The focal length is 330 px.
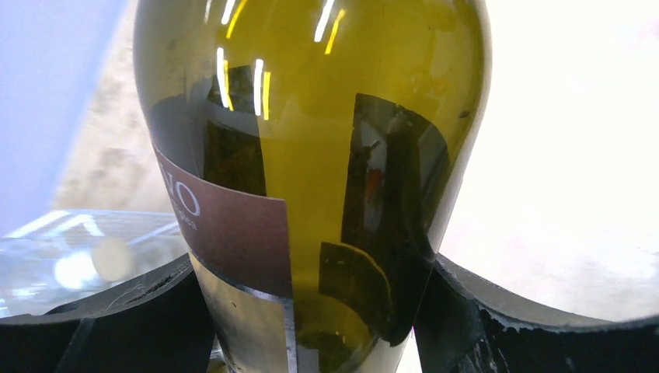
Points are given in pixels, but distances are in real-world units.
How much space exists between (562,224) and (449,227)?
8.2 cm

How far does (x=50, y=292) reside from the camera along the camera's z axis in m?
0.232

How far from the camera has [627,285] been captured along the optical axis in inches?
9.13

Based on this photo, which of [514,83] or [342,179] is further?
[514,83]

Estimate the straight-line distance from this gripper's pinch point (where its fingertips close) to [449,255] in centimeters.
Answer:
17.0

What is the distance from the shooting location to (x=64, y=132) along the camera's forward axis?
499 millimetres

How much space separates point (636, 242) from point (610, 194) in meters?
0.037

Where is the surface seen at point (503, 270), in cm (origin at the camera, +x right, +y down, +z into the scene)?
(13.4, 6.3, 26.2)

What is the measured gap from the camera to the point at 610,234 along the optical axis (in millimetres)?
239

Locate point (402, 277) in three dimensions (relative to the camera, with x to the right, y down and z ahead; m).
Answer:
(0.017, 0.021, 0.082)

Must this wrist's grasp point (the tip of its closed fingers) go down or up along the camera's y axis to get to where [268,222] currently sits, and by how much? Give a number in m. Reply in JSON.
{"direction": "up", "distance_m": 0.019}

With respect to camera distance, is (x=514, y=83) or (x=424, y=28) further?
(x=514, y=83)

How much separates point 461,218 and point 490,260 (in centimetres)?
4.0

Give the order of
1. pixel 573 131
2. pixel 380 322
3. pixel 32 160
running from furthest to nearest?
pixel 32 160 → pixel 573 131 → pixel 380 322

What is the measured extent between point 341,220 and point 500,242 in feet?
0.790

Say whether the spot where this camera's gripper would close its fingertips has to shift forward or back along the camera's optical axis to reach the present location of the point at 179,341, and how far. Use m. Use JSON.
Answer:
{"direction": "back", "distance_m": 0.051}

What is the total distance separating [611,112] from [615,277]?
0.121m

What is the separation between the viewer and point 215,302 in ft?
0.281

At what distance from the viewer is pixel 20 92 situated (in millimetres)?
443

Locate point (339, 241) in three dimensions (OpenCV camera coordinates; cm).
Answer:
(0.1, 1.1, 6.9)

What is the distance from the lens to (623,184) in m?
0.240

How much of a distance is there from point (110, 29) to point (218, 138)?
0.596 meters

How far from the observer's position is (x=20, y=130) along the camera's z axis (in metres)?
0.456

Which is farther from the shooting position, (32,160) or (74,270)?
(32,160)

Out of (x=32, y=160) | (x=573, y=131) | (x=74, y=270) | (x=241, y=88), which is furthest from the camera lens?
(x=32, y=160)

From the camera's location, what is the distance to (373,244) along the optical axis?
72 mm

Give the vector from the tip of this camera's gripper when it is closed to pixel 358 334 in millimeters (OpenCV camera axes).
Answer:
(14, 12, -63)
